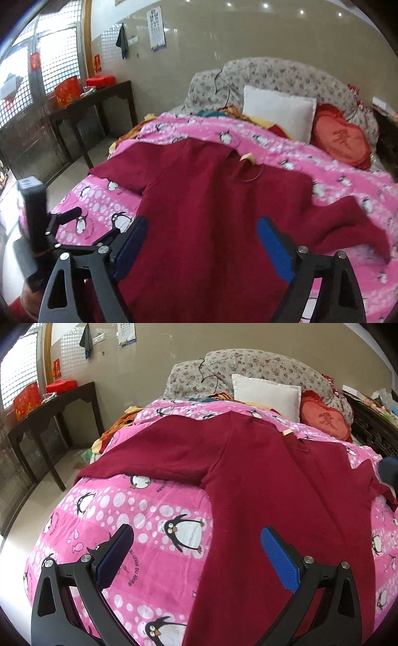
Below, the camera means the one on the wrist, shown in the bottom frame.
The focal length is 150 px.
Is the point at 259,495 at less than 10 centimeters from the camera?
No
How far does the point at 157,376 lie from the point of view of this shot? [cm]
99.9
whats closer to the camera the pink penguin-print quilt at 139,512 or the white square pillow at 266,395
pink penguin-print quilt
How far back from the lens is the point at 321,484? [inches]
7.8
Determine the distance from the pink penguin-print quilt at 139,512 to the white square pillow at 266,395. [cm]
78.4
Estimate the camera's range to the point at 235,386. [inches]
27.0
